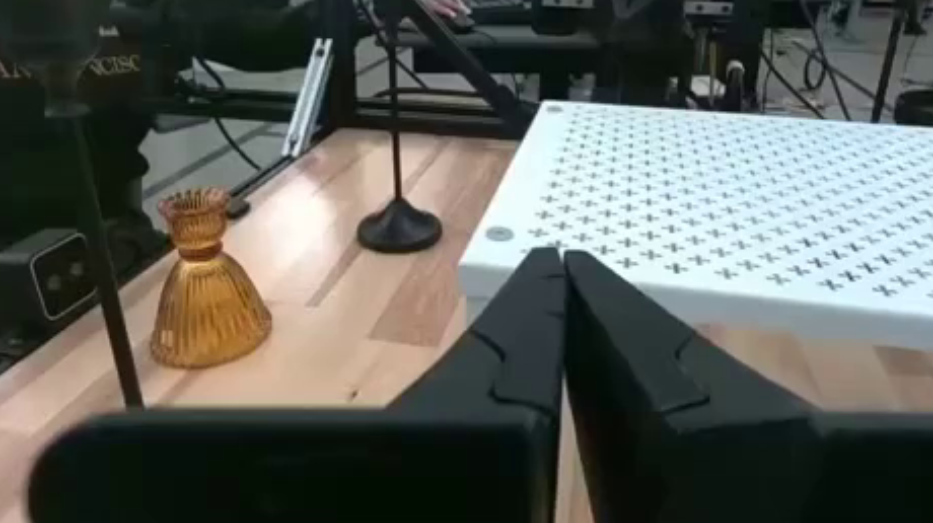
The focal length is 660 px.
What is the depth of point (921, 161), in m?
0.320
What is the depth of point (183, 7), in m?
0.799
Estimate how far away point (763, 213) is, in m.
0.259
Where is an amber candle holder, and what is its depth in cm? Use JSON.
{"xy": [211, 315], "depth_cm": 37.6}
